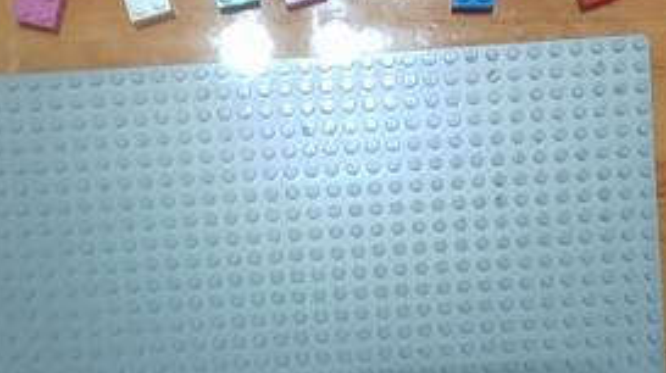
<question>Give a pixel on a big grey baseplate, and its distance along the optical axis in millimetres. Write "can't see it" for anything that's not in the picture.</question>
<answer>(162, 298), 425 millimeters</answer>
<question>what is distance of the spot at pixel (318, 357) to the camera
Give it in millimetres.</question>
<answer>Roughly 423 millimeters.</answer>
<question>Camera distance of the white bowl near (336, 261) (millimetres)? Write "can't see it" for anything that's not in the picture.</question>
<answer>can't see it</answer>
